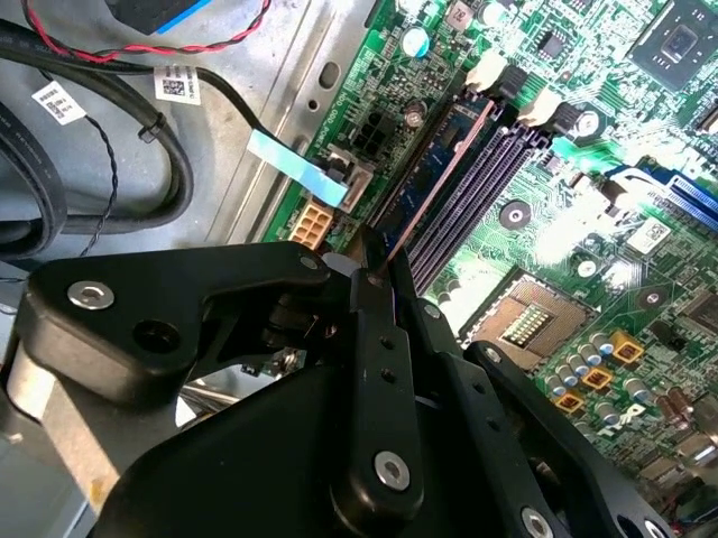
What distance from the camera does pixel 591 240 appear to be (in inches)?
6.91

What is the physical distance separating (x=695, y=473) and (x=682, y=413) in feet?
0.151

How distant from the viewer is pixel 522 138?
0.143 metres

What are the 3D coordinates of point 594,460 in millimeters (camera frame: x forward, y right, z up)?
(89, 48, -39)

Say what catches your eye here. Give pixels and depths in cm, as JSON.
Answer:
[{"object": "ram", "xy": [443, 169], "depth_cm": 14.0}]

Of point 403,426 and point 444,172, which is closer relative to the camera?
point 403,426

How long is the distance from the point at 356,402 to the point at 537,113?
10.8cm

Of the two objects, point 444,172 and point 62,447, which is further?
point 444,172

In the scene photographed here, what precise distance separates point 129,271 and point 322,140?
0.322ft

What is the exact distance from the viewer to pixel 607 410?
0.716 ft

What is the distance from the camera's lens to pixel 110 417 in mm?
63

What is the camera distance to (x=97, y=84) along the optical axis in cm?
14.2

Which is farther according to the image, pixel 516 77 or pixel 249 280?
pixel 516 77

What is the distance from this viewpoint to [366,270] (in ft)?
0.420

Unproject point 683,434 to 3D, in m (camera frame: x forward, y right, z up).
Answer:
(0.228, 0.169, -0.086)

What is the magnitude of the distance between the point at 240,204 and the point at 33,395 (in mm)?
127

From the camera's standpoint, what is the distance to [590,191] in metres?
0.165

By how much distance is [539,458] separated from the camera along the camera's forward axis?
9.5 centimetres
